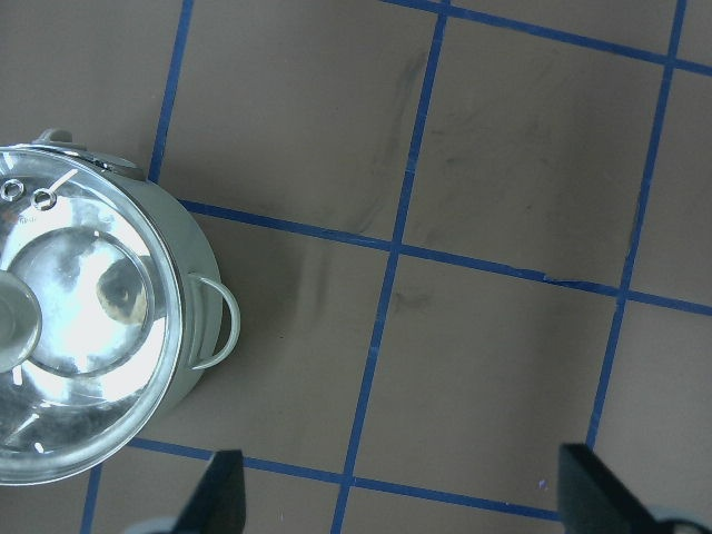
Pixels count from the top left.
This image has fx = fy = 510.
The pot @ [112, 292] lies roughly 14.6 in from the fingertips.
